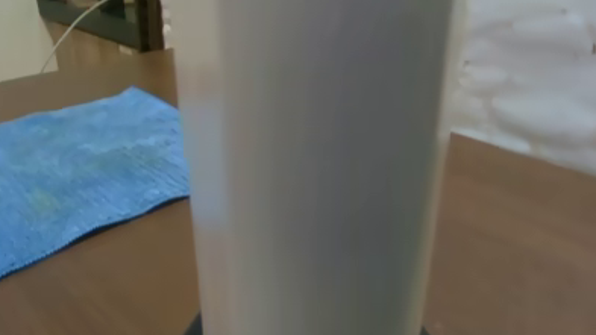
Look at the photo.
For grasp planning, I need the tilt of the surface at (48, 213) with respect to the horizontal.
0 deg
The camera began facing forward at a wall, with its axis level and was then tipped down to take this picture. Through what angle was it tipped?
28 deg
